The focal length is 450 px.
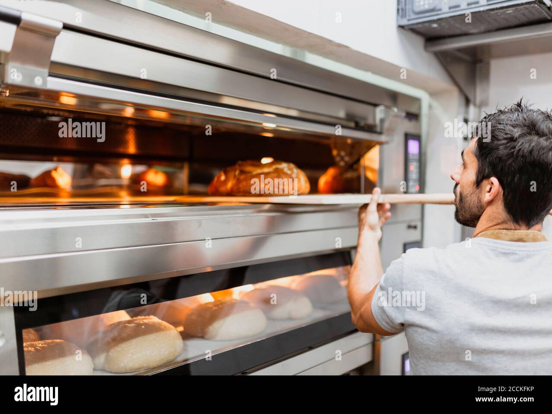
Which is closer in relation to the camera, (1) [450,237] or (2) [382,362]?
(2) [382,362]

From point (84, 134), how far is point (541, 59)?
1622mm

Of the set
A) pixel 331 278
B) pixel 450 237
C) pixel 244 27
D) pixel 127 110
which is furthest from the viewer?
pixel 450 237

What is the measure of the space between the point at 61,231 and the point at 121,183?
21.4 inches

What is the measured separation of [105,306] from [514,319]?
0.76 m

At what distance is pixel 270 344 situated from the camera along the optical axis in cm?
117

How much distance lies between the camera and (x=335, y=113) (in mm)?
1364

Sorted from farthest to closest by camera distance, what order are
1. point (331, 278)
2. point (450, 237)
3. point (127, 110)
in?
point (450, 237)
point (331, 278)
point (127, 110)

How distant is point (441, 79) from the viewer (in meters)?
1.68

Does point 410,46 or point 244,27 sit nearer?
point 244,27

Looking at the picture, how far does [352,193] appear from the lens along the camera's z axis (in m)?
1.61

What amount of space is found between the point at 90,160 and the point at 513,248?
105 centimetres

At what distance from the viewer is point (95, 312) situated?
2.91ft

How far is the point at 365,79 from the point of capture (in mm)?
1575

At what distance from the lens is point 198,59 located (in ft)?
3.32

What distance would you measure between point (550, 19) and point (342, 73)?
660mm

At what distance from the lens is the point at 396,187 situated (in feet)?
5.49

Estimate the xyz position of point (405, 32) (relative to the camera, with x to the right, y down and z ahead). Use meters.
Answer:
(0.43, -0.58, 1.48)

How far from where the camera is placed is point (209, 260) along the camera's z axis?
103 cm

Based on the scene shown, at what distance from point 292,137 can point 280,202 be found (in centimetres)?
37

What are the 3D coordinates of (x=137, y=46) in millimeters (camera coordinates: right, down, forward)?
(-283, -327, 908)

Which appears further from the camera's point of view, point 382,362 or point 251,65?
point 382,362

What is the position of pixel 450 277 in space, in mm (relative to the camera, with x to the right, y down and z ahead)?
(309, 124, 791)
